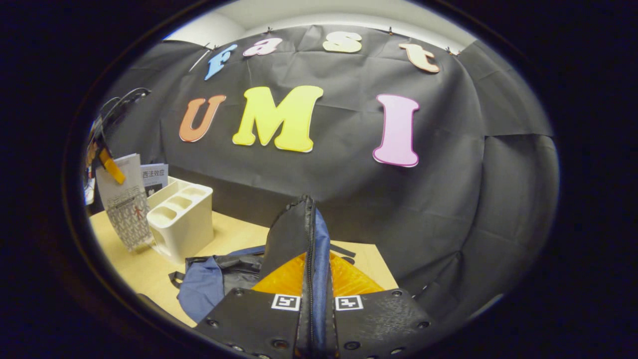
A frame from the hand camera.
Q1. Judge whether the point at (303, 280) lies more than 200 mm away from the camera.
A: No
B: Yes
A1. A

Q2. How far is the point at (312, 268) from where the picture was taken?
A: 151 mm
B: 75 mm
C: 106 mm
D: 53 mm
A2. C

Q3. Could you check which is nearer to the camera, the bookshelf at pixel (182, 219) or the point at (293, 182)?
A: the point at (293, 182)
B: the bookshelf at pixel (182, 219)
A3. B

Q4. What's nearer the camera in this picture, the point at (225, 181) or the point at (423, 175)?
A: the point at (225, 181)
B: the point at (423, 175)
A4. B

Q5. What depth does the camera see the point at (183, 160) at?
A: 418 mm
B: 638 mm
A5. B

Q6. Tell me the distance between the camera and the point at (189, 210).
A: 318 mm
B: 169 mm
C: 48 mm
D: 90 mm
A6. A

